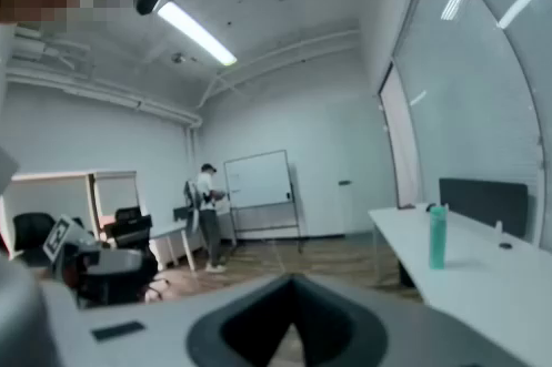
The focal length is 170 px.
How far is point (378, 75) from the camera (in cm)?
203.2
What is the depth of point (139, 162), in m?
2.379
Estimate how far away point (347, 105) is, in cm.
254.0
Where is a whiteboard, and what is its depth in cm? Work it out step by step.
Pixel: (259, 180)
Edge pixels: (226, 184), (289, 175)
Apparent size = √((289 − 226)² + (184 − 175)²) = 64 px
Real size ≈ 106.8 cm
Distance from the camera = focal length × real size ÷ apparent size = 170 × 106.8 ÷ 64 = 283.7 cm
